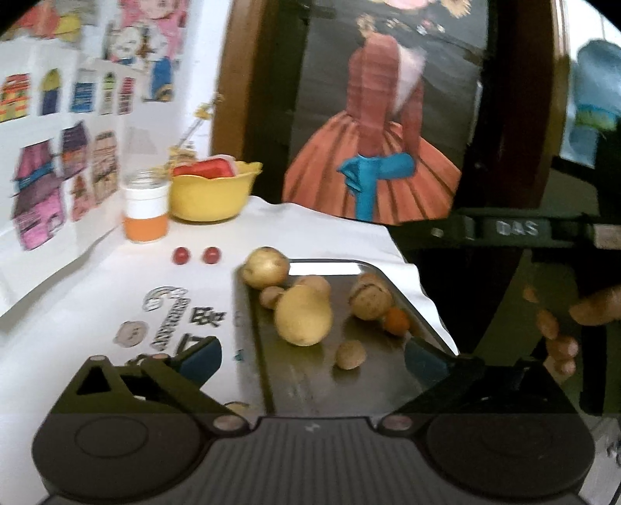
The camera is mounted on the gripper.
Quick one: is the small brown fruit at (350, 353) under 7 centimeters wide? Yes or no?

yes

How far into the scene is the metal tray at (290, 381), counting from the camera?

approx. 23.8 centimeters

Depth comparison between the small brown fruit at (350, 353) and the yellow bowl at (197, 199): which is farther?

the yellow bowl

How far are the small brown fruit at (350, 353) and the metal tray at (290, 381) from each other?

approx. 5.9 centimeters

